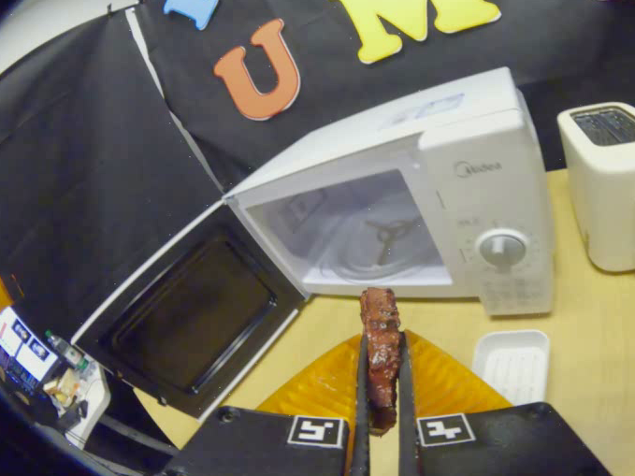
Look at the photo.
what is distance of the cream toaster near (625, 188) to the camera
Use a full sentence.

The camera is separated from the cream toaster near (625, 188) by 6.3 inches.

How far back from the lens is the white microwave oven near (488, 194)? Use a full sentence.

The white microwave oven near (488, 194) sits 7.5 inches from the camera.

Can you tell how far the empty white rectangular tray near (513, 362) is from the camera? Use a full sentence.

The scene depth at the empty white rectangular tray near (513, 362) is 8.7 inches.

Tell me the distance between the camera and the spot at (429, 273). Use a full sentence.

From where the picture was taken, the spot at (429, 273) is about 14.3 inches away.

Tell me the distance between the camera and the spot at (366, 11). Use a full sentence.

Judging by eye, the spot at (366, 11) is 20.4 inches from the camera.

